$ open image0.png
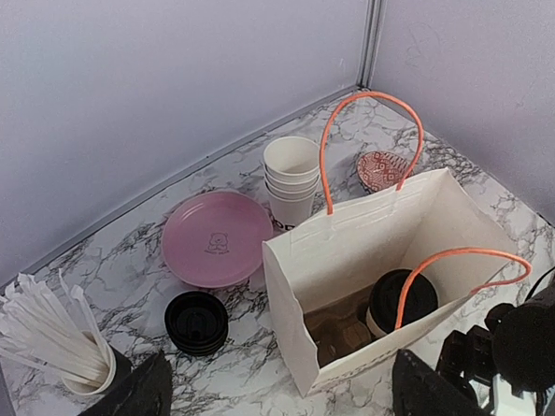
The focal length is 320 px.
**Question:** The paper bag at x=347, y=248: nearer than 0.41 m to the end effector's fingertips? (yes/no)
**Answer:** yes

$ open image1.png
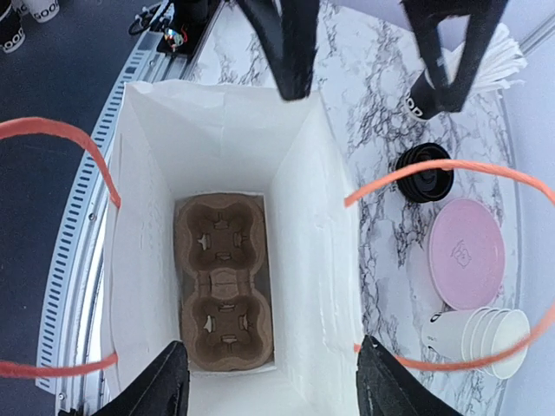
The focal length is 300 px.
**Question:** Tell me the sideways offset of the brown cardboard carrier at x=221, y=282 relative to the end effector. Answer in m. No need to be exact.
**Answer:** 0.06 m left

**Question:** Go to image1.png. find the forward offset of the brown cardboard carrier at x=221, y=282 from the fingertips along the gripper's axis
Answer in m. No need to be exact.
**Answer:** 0.21 m

